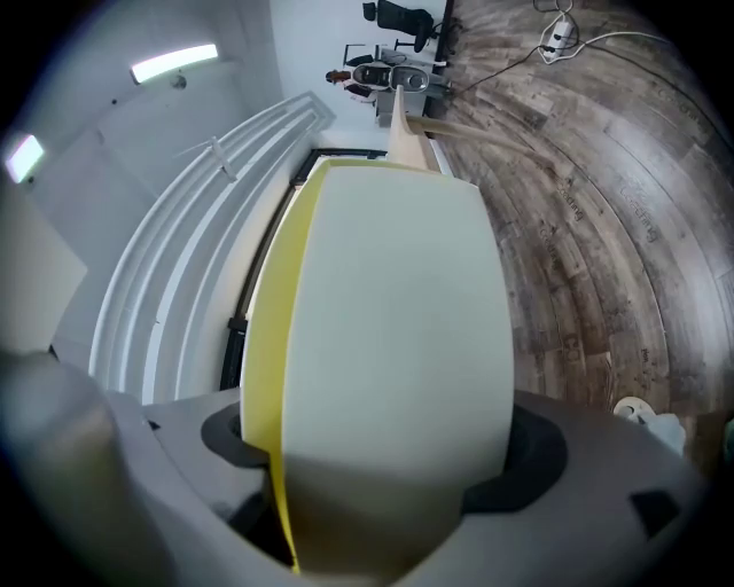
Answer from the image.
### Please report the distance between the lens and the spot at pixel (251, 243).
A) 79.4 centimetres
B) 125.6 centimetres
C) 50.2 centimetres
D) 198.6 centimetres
B)

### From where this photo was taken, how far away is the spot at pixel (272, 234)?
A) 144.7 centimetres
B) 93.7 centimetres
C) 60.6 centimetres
A)

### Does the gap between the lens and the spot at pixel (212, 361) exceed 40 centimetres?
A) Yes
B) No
A)

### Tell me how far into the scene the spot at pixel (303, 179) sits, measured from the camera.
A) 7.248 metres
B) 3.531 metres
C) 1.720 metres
C)

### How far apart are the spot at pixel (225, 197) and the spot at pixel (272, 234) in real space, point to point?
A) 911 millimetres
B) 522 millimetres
B)

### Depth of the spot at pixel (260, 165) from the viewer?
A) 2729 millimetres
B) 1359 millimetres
B)

